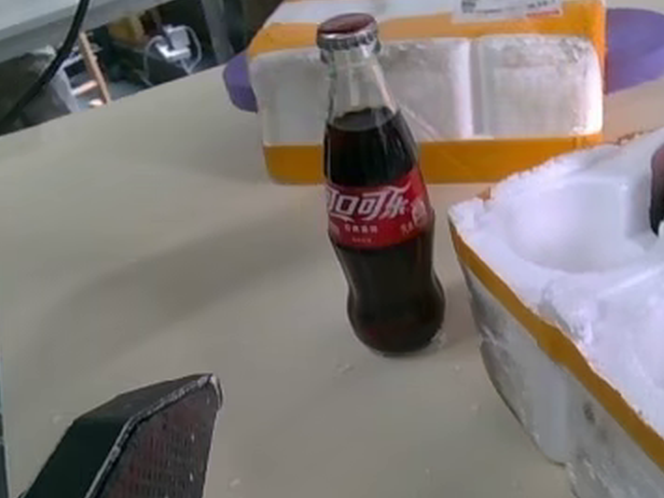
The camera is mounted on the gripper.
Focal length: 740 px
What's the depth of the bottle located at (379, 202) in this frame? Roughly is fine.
The distance between the lens and the bottle located at (379, 202) is 34cm.
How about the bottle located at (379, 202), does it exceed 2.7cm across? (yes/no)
Yes.
